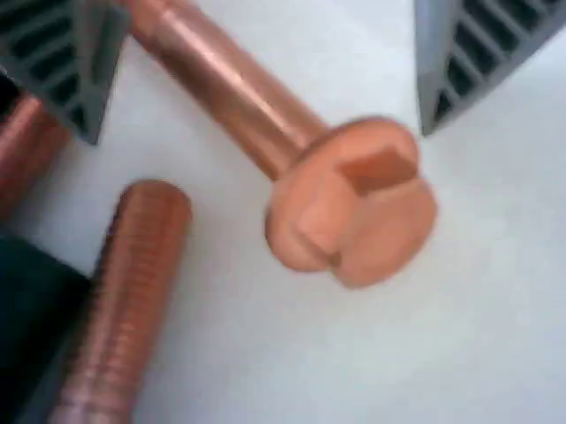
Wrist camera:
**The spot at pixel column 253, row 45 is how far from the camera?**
12.2 centimeters.

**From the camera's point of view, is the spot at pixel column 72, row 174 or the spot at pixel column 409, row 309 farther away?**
The spot at pixel column 409, row 309.

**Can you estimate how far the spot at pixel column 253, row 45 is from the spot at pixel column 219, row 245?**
6.5 centimeters.

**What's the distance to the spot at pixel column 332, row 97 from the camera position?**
13.0 centimeters.

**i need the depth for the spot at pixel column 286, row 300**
14.8 centimeters.

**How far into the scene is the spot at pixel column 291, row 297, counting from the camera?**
14.7 centimeters.

